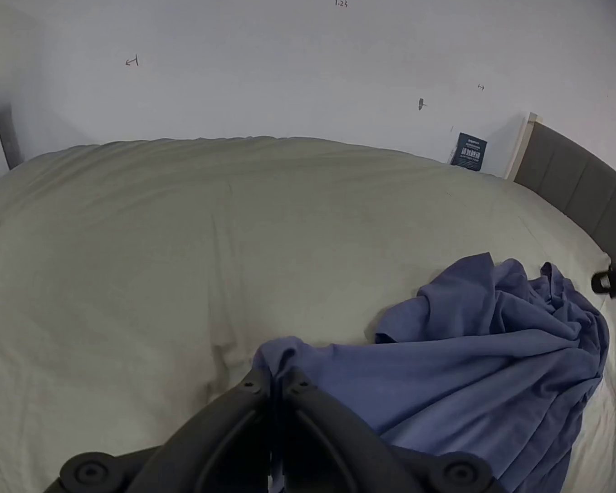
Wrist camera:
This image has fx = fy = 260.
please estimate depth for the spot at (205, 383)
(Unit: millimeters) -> 169
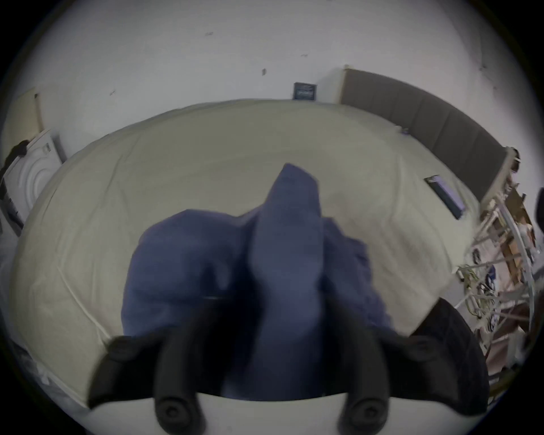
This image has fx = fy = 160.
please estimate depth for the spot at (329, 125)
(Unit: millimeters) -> 407
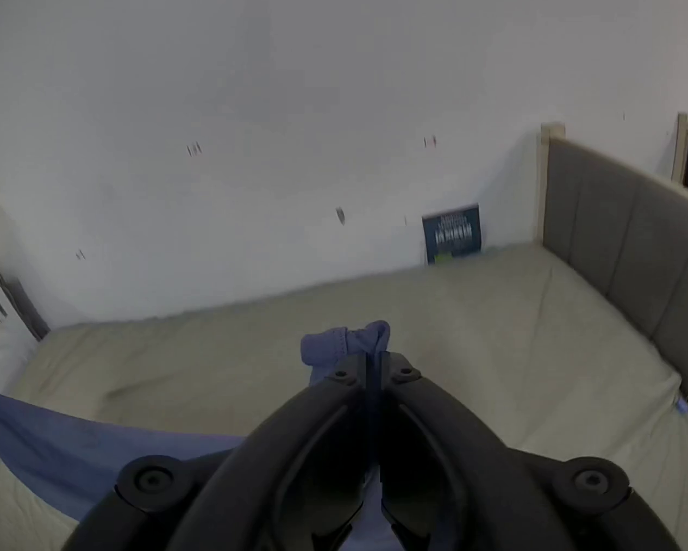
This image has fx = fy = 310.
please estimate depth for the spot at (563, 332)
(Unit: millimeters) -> 510
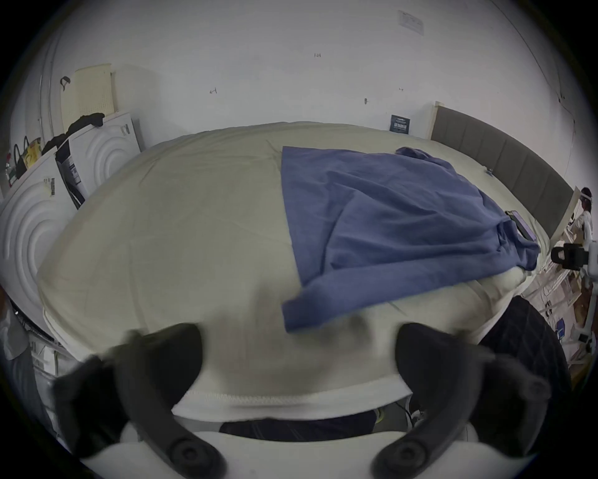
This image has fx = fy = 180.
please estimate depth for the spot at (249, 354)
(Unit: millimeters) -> 128
